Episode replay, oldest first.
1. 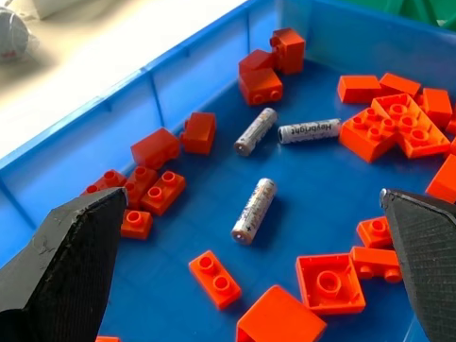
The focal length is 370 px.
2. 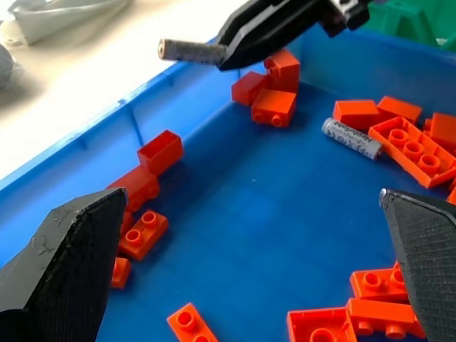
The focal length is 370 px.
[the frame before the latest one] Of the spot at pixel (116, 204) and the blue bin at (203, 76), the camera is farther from the blue bin at (203, 76).
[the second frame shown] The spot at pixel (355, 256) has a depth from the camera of 0.211 metres.
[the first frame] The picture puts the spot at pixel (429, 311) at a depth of 0.078 metres.
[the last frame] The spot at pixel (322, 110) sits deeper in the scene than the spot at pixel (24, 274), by 0.240 metres.
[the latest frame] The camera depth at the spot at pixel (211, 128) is 0.289 metres.
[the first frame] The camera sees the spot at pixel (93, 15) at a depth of 0.429 metres.
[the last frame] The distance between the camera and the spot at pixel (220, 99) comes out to 0.301 metres.
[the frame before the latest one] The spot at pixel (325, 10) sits 0.320 metres from the camera.
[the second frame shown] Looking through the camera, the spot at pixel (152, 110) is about 0.247 metres away.
